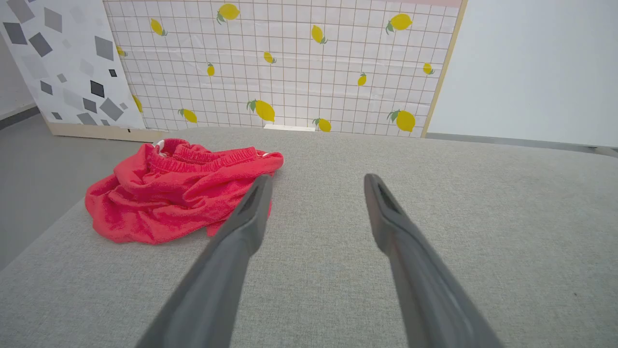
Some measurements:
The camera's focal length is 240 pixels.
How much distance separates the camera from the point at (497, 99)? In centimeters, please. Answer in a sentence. Relative to the camera, the point at (497, 99) sits at a depth of 102.6cm.
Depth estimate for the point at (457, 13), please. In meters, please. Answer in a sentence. Looking through the camera, the point at (457, 13) is about 0.759m away.
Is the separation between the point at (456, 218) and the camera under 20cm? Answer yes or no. No
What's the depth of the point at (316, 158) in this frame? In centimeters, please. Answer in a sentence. Along the camera's viewing axis, the point at (316, 158) is 39.9cm out.
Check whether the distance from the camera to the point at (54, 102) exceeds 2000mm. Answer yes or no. No
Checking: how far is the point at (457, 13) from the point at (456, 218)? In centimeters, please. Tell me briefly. Straight-line distance, the point at (457, 13) to the point at (456, 218): 79.8cm.
